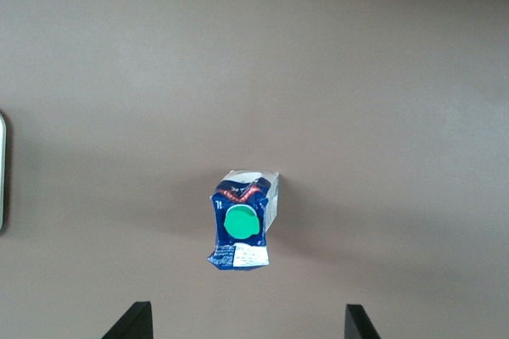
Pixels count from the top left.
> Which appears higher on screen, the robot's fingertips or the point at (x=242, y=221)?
the point at (x=242, y=221)
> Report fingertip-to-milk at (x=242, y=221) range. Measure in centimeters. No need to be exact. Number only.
16
